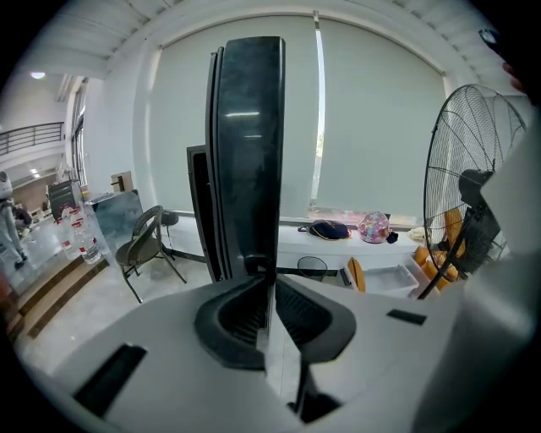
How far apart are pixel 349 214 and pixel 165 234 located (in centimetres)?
189.6

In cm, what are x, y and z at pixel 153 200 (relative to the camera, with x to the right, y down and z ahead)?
(-136.1, -16.1, 115.6)

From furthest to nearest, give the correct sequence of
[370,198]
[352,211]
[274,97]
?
[352,211] → [370,198] → [274,97]

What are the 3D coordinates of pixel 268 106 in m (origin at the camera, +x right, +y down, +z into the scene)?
(-0.002, -0.078, 0.076)

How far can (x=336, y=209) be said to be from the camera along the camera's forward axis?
3.430ft

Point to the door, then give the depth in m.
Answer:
(249, 152), 0.087 m

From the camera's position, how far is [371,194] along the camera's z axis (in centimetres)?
94.6

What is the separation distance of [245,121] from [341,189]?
3.535ft

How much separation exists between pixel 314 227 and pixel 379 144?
0.910 m

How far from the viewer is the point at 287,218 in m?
1.136

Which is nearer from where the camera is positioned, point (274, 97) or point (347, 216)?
point (274, 97)

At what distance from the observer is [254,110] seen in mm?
77

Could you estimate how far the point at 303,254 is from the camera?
0.987m

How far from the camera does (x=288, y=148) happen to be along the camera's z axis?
2.945 feet

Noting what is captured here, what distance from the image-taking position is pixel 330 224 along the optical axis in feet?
3.216

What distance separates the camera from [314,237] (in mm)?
1032

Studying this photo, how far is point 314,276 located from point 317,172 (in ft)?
2.831

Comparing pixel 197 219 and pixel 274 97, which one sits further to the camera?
pixel 197 219
